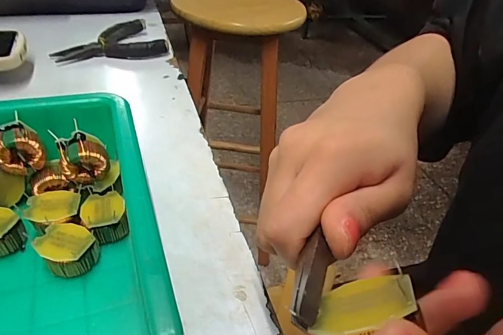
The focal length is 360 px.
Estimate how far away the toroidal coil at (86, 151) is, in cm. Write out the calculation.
Edge pixels: (74, 118), (95, 180)
Real span ≈ 4.1 cm
Span in the image = sqrt((95 - 74)^2 + (180 - 118)^2) = 65 px
Depth = focal length * real span / span in the image = 360 * 4.1 / 65 = 22.7 cm
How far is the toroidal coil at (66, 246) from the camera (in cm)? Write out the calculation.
Edge pixels: (50, 225), (87, 272)
Real span ≈ 3.4 cm
Span in the image = sqrt((87 - 50)^2 + (272 - 225)^2) = 60 px
Depth = focal length * real span / span in the image = 360 * 3.4 / 60 = 20.4 cm
